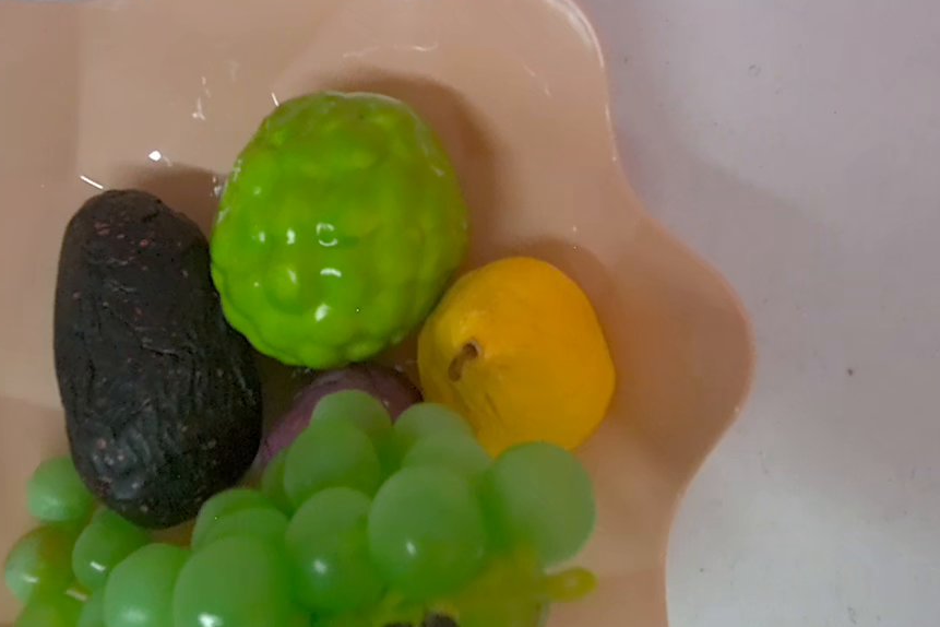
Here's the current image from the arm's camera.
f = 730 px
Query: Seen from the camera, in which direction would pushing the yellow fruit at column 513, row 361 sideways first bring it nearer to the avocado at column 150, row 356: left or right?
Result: left
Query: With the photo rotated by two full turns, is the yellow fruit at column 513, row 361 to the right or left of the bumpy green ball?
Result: right
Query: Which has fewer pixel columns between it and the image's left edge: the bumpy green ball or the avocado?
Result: the avocado
